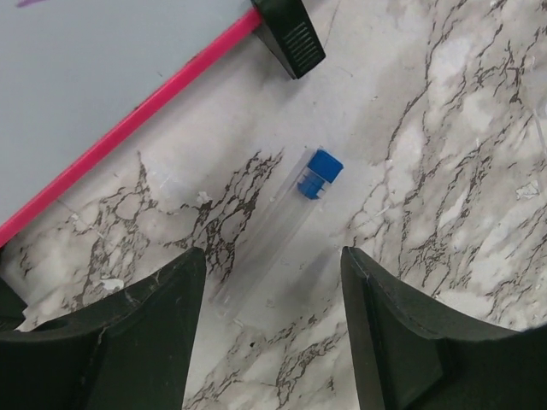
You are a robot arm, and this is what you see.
### I need to know: is the tabletop at column 457, row 171 over 32 centimetres from the camera? Write 1 for yes and 0 for no.
0

### If I'm looking through this camera, how far away is the point at column 302, row 278? (in cm) No need to be exact. Say it as you would aloud.
seventeen centimetres

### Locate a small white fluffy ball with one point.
not visible

